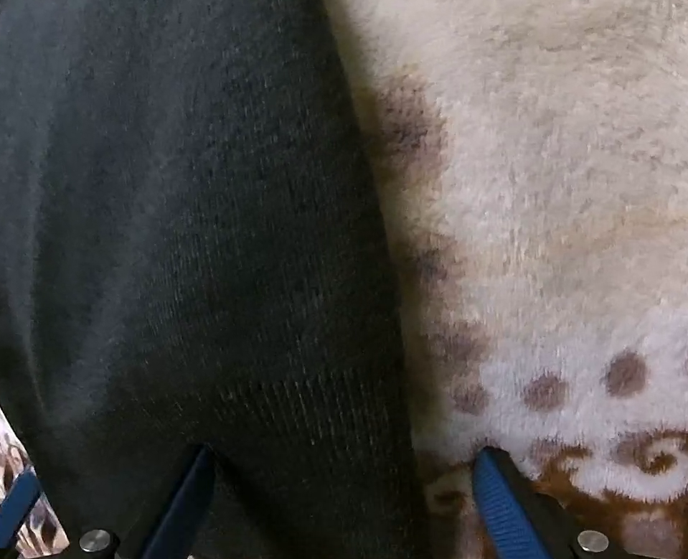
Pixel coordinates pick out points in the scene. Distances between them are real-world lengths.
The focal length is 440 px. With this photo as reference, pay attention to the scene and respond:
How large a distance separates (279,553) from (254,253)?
0.12 meters

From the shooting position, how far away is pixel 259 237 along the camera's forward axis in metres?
0.13

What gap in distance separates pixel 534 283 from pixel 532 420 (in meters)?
0.04

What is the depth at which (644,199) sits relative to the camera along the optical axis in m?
0.09

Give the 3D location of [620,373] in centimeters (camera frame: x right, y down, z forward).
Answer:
(7.4, 2.3, 10.0)

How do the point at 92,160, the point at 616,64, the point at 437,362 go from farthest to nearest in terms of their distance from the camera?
1. the point at 92,160
2. the point at 437,362
3. the point at 616,64

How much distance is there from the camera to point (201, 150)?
132mm

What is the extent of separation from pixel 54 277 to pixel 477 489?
0.706 feet

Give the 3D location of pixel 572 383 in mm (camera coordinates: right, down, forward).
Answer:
(63, 27, 106)

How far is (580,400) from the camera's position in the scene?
0.11m

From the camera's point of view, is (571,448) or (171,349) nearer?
(571,448)

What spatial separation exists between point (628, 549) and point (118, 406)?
20.5cm

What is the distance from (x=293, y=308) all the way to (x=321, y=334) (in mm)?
11

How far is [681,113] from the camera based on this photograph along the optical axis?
83mm

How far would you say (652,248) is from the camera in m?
0.09

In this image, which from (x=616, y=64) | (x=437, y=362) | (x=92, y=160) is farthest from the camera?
(x=92, y=160)

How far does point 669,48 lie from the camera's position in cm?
8.0

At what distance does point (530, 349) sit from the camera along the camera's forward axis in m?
0.11

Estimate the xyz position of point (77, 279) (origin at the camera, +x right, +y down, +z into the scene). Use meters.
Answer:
(-0.128, -0.003, 0.185)

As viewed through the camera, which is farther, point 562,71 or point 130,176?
point 130,176

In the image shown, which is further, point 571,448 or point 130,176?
point 130,176

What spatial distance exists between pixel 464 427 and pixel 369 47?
11.6 centimetres

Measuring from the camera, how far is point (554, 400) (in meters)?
0.11
